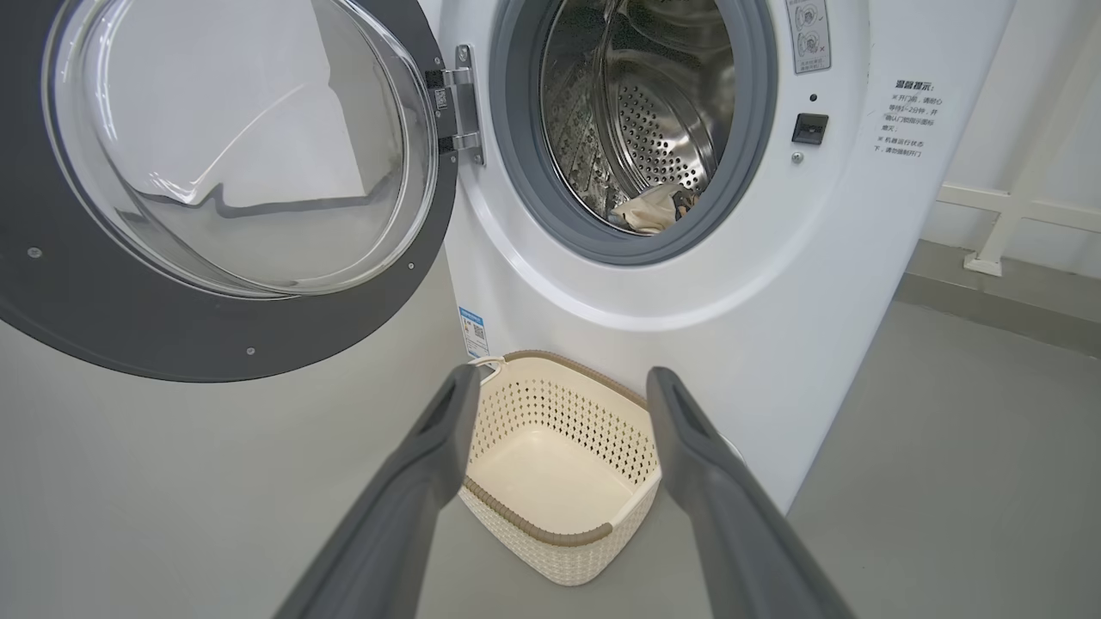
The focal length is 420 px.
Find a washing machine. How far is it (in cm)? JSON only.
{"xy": [663, 160], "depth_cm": 71.1}
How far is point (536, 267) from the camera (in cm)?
57.4
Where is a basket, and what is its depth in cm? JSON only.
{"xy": [563, 471], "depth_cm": 58.9}
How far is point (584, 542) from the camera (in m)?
0.358
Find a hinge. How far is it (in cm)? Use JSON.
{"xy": [445, 80], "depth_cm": 48.5}
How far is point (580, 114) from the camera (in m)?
0.681
